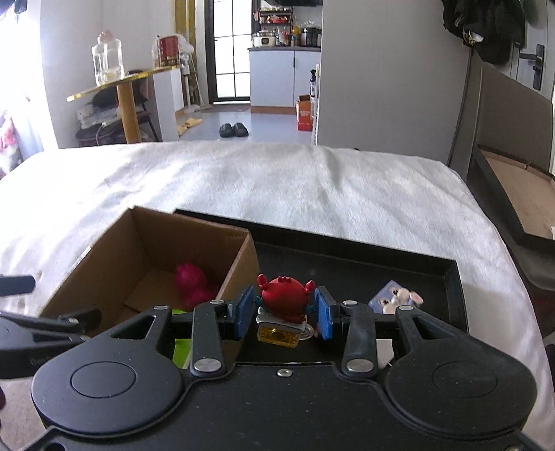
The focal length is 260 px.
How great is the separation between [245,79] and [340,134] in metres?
1.957

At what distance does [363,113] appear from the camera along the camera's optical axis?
4.375 feet

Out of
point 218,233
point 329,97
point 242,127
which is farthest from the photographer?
point 242,127

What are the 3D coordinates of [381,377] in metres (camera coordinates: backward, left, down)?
(-0.052, -0.024, 0.037)

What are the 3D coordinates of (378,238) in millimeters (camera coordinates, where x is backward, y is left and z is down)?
(-364, -139, 17)

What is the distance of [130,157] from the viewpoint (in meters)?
0.630

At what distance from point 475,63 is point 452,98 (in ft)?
0.926

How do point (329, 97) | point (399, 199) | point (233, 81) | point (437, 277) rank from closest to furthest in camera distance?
1. point (437, 277)
2. point (399, 199)
3. point (329, 97)
4. point (233, 81)

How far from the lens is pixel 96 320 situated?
0.472 feet

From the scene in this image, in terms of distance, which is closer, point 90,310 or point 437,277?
point 90,310

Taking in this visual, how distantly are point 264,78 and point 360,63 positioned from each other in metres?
1.453

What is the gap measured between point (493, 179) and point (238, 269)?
24.11 inches

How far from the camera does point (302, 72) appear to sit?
7.245 feet

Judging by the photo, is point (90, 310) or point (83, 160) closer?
point (90, 310)

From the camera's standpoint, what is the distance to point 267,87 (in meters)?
2.381

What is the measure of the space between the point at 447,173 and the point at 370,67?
0.983 m

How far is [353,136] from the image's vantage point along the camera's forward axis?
142.9 cm

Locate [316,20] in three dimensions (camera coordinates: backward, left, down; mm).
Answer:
(-2129, -353, -2247)

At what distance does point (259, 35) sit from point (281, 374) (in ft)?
9.270

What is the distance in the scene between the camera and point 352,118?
1365 millimetres

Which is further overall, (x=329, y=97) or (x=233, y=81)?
(x=233, y=81)

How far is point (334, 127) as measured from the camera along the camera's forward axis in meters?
1.419

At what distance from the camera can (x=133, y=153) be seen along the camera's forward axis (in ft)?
2.134
